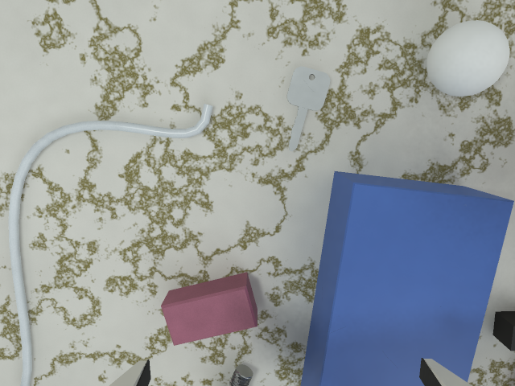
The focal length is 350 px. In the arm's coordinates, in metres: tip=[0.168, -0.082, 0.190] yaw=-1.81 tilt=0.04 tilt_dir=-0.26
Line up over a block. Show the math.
Block: pixel (210, 309)
Going straight down, the gripper lands at: (272, 256)
Error right in the image ~ -0.044 m
Error up in the image ~ -0.028 m
Image right, in the arm's axes = (cos(yaw), sin(yaw)) = (cos(-1.81), sin(-1.81)) = (-0.237, -0.972)
Image up, in the arm's axes = (-sin(yaw), cos(yaw)) = (0.972, -0.237)
Move = error right * image right + error up * image up = -0.044 * (-0.237, -0.972) + (-0.028) * (0.972, -0.237) = (-0.017, 0.049) m
Goal = tip + move = (0.168, -0.082) + (-0.017, 0.049) = (0.151, -0.033) m
Length of the move = sqrt((-0.017)**2 + 0.049**2) = 0.052 m
Lined up before the move (within 0.02 m)? 0.052 >= 0.02, so no
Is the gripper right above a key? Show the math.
Key: pixel (306, 97)
Going straight down, the gripper lands at: (272, 256)
Error right in the image ~ 0.022 m
Error up in the image ~ 0.111 m
Image right, in the arm's axes = (cos(yaw), sin(yaw)) = (cos(-1.81), sin(-1.81)) = (-0.237, -0.972)
Image up, in the arm's axes = (-sin(yaw), cos(yaw)) = (0.972, -0.237)
Move = error right * image right + error up * image up = 0.022 * (-0.237, -0.972) + 0.111 * (0.972, -0.237) = (0.103, -0.048) m
Goal = tip + move = (0.168, -0.082) + (0.103, -0.048) = (0.271, -0.130) m
Length of the move = sqrt(0.103**2 + (-0.048)**2) = 0.114 m
Lined up (within 0.02 m)? 0.114 >= 0.02, so no
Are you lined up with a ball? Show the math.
Ball: pixel (467, 58)
Going straight down, the gripper lands at: (272, 256)
Error right in the image ~ 0.106 m
Error up in the image ~ 0.129 m
Image right, in the arm's axes = (cos(yaw), sin(yaw)) = (cos(-1.81), sin(-1.81)) = (-0.237, -0.972)
Image up, in the arm's axes = (-sin(yaw), cos(yaw)) = (0.972, -0.237)
Move = error right * image right + error up * image up = 0.106 * (-0.237, -0.972) + 0.129 * (0.972, -0.237) = (0.100, -0.134) m
Goal = tip + move = (0.168, -0.082) + (0.100, -0.134) = (0.268, -0.216) m
Length of the move = sqrt(0.100**2 + (-0.134)**2) = 0.167 m
Lined up (within 0.02 m)? 0.167 >= 0.02, so no
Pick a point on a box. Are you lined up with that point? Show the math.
Box: pixel (401, 280)
Going straight down, the gripper lands at: (272, 256)
Error right in the image ~ 0.073 m
Error up in the image ~ 0.003 m
Image right, in the arm's axes = (cos(yaw), sin(yaw)) = (cos(-1.81), sin(-1.81)) = (-0.237, -0.972)
Image up, in the arm's axes = (-sin(yaw), cos(yaw)) = (0.972, -0.237)
Move = error right * image right + error up * image up = 0.073 * (-0.237, -0.972) + 0.003 * (0.972, -0.237) = (-0.014, -0.072) m
Goal = tip + move = (0.168, -0.082) + (-0.014, -0.072) = (0.154, -0.154) m
Length of the move = sqrt((-0.014)**2 + (-0.072)**2) = 0.073 m
Lined up (within 0.02 m)? 0.073 >= 0.02, so no
